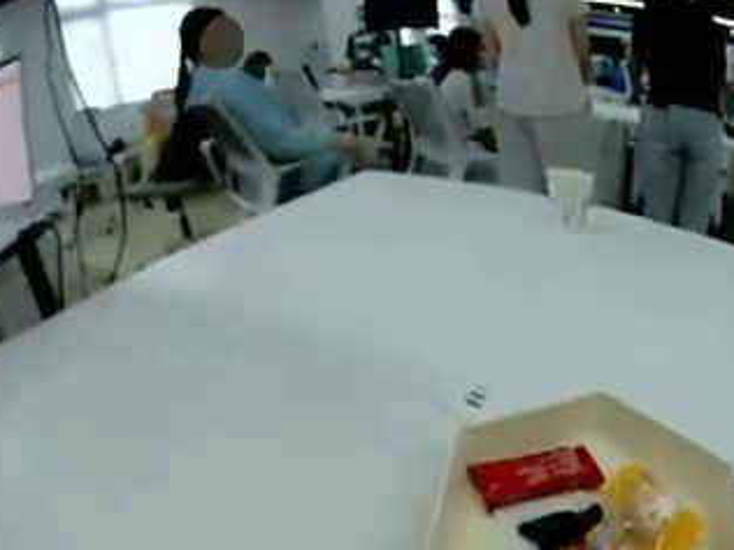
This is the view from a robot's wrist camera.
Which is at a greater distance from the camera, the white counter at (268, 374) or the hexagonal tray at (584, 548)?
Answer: white counter
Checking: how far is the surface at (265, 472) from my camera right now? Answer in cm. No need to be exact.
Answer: 30
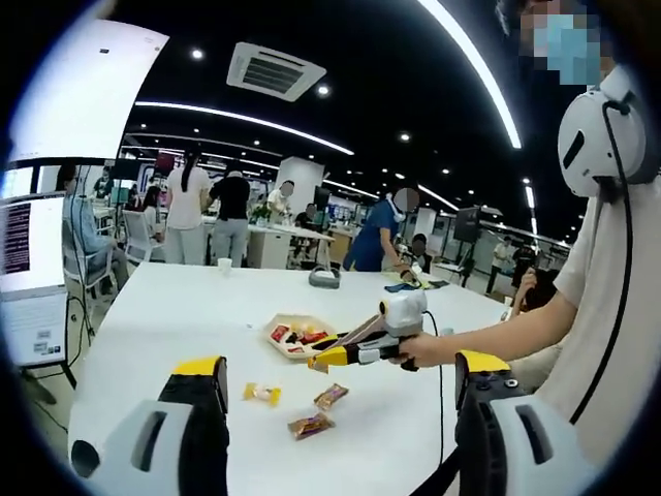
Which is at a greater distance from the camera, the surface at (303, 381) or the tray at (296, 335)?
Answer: tray at (296, 335)
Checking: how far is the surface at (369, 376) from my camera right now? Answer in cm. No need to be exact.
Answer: 49
